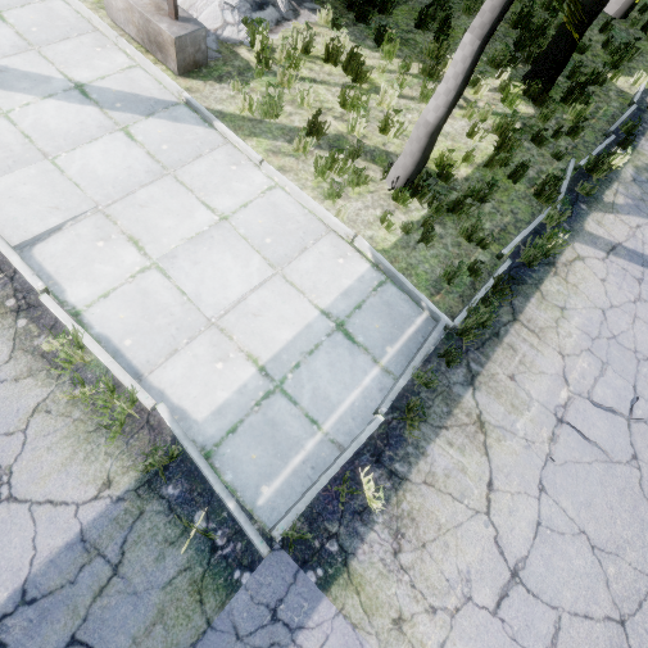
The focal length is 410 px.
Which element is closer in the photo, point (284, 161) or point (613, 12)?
point (284, 161)

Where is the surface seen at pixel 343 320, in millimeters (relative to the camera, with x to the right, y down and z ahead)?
(227, -65, 4868)

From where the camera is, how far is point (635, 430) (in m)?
5.08

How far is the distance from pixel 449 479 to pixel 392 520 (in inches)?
29.6

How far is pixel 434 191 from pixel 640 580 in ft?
16.1

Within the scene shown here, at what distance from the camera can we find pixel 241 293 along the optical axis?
471 centimetres

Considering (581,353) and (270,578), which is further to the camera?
(581,353)

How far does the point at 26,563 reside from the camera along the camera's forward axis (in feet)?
11.1

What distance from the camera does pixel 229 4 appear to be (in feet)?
21.4

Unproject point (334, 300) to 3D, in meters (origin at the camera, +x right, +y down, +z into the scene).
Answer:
(0.12, -0.30, 4.95)

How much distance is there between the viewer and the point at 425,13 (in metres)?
7.87

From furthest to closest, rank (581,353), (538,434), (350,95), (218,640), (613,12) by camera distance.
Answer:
(613,12) > (350,95) > (581,353) > (538,434) > (218,640)

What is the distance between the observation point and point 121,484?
12.3 ft

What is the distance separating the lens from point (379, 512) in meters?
4.10

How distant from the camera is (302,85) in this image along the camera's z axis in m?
6.51

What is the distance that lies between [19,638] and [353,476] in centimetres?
282

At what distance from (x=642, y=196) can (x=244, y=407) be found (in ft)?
25.3

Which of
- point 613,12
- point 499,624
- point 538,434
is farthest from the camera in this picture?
point 613,12

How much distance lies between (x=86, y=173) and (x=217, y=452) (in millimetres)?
3759

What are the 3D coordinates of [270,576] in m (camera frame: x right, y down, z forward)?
(-0.46, 2.14, 3.71)

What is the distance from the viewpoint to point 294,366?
4512mm

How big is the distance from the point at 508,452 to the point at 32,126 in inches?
276

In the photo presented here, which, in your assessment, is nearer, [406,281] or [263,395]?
[263,395]
